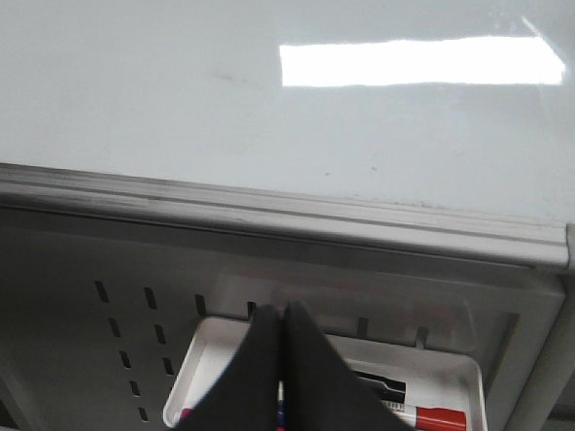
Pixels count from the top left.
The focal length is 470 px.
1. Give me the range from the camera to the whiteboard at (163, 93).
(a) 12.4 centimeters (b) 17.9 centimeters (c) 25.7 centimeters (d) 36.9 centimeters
c
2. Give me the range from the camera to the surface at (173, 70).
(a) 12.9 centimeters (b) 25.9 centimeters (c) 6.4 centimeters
b
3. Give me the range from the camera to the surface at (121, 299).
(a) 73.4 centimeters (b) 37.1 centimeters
b
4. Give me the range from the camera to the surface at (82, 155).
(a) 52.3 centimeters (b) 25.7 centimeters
b
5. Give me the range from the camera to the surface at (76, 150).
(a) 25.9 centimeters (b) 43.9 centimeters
a
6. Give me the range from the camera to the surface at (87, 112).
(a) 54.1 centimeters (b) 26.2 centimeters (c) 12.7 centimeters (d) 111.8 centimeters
b
